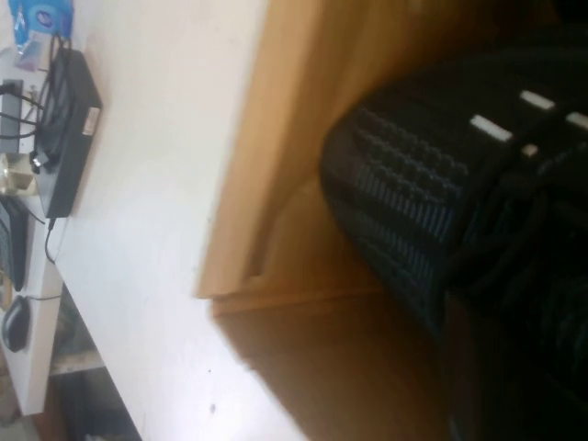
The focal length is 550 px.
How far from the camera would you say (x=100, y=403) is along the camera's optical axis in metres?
1.397

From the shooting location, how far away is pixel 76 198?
842 millimetres

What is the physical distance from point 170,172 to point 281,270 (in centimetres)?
36.9

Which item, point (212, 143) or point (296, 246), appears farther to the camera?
point (212, 143)

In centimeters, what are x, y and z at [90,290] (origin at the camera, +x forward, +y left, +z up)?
(81.3, 28.6, -9.4)

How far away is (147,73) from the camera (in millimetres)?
593

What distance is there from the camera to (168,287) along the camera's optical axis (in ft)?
1.884

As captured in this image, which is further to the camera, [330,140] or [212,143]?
[212,143]

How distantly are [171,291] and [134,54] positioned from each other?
0.269 metres

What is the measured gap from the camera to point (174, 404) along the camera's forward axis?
574mm

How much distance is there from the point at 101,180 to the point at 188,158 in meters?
0.273

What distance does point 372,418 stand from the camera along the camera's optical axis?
0.181 meters

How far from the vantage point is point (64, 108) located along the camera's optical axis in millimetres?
765

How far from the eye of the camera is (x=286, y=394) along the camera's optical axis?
182 mm

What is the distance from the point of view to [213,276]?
20.4 cm

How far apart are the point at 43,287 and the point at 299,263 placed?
0.933 m

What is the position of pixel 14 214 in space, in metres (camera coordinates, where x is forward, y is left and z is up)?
(1.108, 0.540, 0.025)

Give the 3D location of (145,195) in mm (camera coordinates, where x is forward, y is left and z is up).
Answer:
(615, 156, 35)

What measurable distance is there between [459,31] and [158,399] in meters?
0.531

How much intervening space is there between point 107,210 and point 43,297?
402 millimetres

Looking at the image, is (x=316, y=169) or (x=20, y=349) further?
(x=20, y=349)

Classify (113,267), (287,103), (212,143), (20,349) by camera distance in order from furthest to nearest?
(20,349), (113,267), (212,143), (287,103)

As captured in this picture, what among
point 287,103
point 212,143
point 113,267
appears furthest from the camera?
point 113,267
